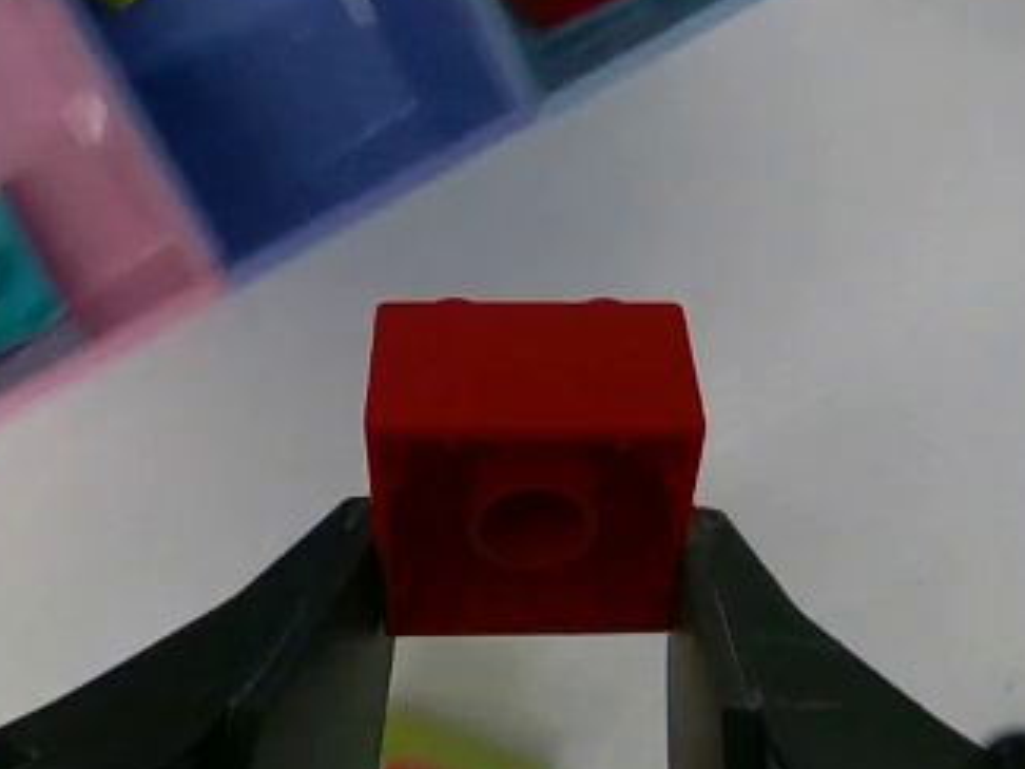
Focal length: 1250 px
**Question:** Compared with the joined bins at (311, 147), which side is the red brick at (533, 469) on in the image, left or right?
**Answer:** right

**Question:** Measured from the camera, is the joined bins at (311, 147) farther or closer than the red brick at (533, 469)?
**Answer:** farther

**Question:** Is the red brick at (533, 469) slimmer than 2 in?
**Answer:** yes

